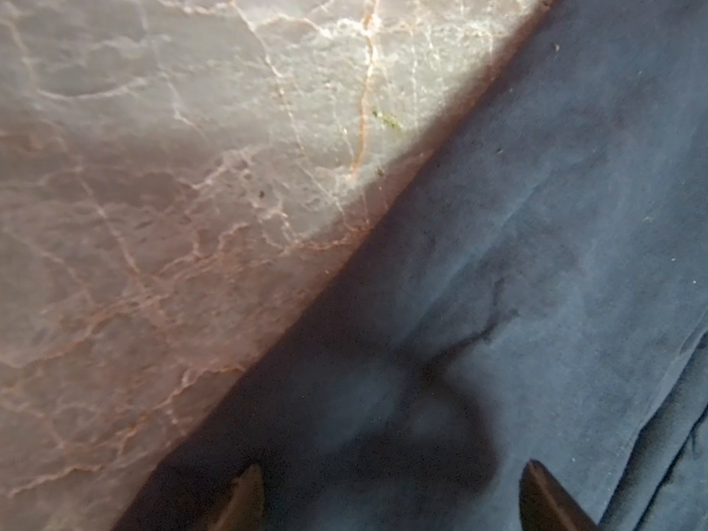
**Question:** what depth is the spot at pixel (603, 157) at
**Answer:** 11.5 cm.

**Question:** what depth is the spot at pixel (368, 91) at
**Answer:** 10.1 cm.

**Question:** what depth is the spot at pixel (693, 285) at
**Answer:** 13.4 cm.

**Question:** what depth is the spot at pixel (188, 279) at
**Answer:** 9.3 cm.

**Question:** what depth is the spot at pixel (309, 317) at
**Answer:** 10.2 cm.

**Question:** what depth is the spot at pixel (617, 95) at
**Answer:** 11.6 cm.

